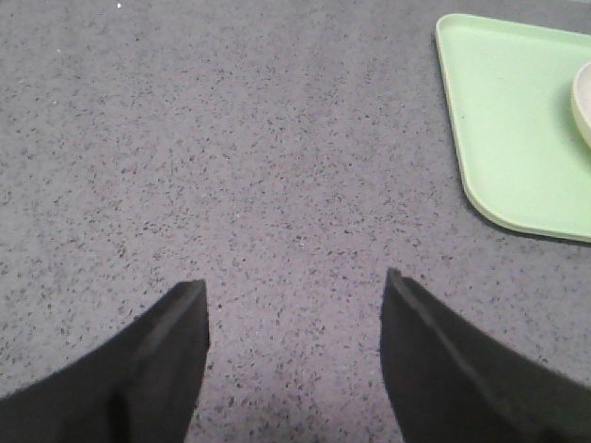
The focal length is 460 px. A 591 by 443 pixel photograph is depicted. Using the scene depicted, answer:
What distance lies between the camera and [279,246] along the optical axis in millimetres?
281

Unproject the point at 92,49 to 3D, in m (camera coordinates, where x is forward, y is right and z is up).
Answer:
(0.371, -0.164, 0.140)

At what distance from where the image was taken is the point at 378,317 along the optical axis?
263 millimetres

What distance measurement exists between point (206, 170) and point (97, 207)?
7.1 cm

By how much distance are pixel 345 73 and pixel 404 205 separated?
0.480 feet

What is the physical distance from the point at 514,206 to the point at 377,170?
98mm

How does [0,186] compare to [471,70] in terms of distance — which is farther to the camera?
[471,70]

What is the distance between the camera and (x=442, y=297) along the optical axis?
0.907 ft

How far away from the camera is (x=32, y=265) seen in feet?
0.84

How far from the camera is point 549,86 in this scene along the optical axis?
420mm

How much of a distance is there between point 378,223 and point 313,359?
10.3cm

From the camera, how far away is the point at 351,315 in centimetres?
26.1

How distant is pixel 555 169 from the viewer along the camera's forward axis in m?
0.35

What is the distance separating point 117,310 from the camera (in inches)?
9.67

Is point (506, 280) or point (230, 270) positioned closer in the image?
point (230, 270)

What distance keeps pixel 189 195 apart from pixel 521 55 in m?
0.35

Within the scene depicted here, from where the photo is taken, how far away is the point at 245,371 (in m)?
0.23

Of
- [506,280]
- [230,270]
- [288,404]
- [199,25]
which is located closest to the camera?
[288,404]

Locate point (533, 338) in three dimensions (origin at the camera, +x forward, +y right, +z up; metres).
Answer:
(0.270, 0.136, -0.066)

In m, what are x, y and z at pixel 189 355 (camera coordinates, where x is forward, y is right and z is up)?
(0.102, -0.023, -0.029)

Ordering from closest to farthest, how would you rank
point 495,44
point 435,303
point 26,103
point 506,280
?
point 435,303 < point 506,280 < point 26,103 < point 495,44

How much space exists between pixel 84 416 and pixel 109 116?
0.30 meters

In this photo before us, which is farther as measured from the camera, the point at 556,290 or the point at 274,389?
the point at 556,290
